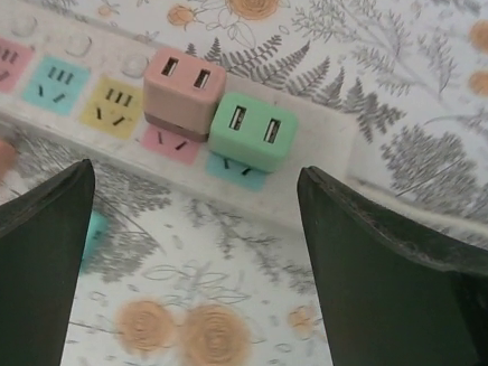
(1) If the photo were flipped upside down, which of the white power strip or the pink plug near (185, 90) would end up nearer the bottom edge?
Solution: the pink plug
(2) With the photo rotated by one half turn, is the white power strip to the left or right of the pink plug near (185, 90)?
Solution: left
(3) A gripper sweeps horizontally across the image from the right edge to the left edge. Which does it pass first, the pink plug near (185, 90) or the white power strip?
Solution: the white power strip
